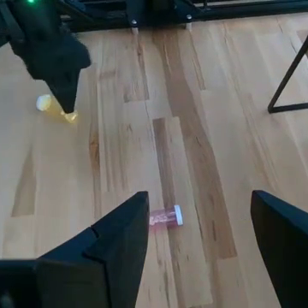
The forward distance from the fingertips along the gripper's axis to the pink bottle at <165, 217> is 23.2 centimetres.
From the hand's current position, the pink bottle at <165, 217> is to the left.
